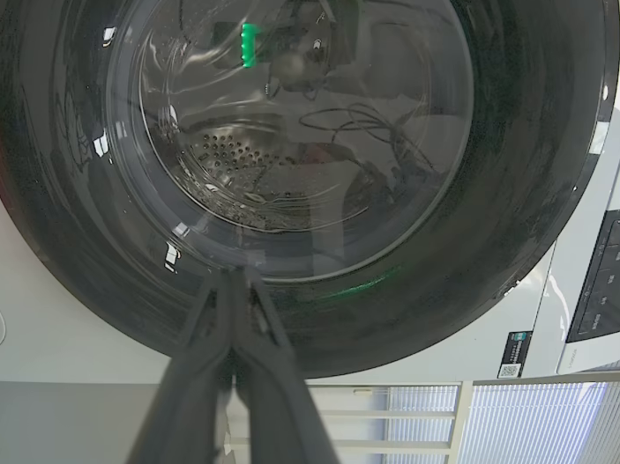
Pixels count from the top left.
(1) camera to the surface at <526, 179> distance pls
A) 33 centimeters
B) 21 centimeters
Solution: A
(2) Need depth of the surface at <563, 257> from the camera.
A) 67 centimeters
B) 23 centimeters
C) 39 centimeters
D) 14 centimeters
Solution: C
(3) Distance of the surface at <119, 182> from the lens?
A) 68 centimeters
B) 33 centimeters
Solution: B
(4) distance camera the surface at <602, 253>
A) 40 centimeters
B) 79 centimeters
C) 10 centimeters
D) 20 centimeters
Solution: A
